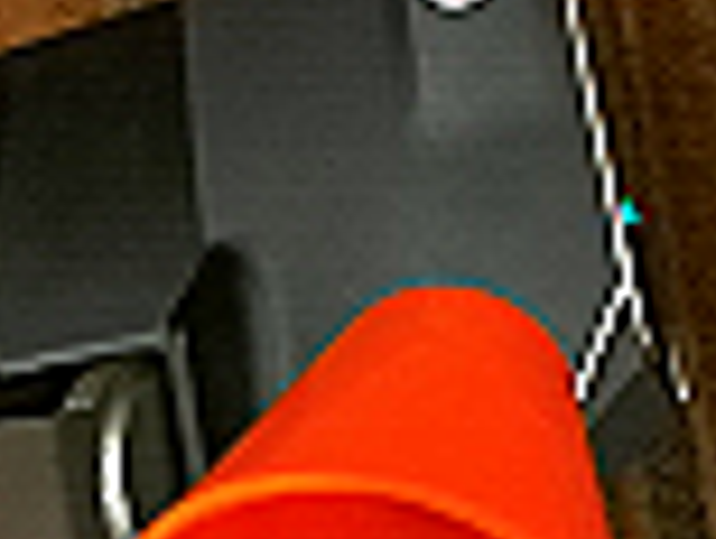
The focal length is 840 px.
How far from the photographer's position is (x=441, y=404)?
147mm

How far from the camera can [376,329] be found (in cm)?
20.1

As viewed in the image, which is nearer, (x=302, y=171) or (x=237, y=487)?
(x=237, y=487)

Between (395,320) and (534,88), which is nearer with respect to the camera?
(395,320)

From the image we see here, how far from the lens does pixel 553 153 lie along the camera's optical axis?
42.1 centimetres

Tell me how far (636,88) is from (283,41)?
0.340 m

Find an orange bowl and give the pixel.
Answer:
[367, 525]

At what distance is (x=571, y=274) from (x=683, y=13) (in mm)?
388

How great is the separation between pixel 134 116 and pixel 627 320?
0.347 metres

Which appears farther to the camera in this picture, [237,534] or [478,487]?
[237,534]

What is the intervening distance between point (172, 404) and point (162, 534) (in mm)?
295

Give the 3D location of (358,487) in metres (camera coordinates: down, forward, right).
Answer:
(0.031, 0.118, 0.000)

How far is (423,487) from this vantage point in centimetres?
11.5

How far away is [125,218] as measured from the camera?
548 millimetres

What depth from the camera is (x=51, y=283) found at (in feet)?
1.828

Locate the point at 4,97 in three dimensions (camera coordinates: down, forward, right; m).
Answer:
(-0.119, 0.623, -0.241)

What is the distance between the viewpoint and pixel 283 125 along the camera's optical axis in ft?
1.561

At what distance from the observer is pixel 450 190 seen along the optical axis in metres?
0.434
